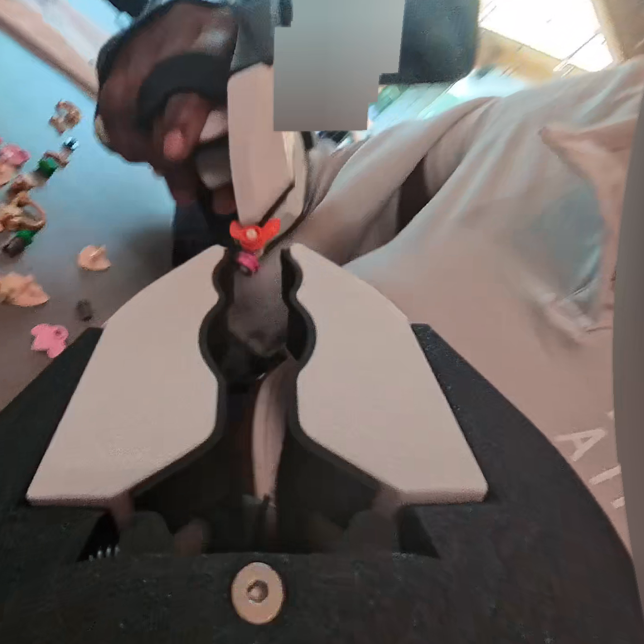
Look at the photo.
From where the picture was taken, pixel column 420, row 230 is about 0.303 meters away.
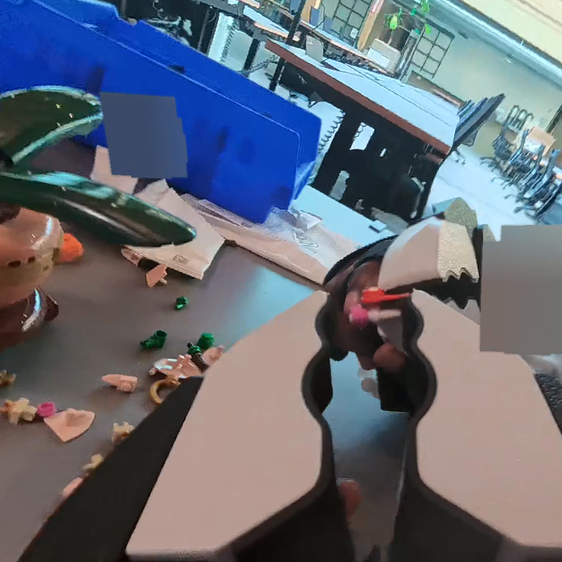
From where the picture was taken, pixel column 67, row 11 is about 0.574 meters away.
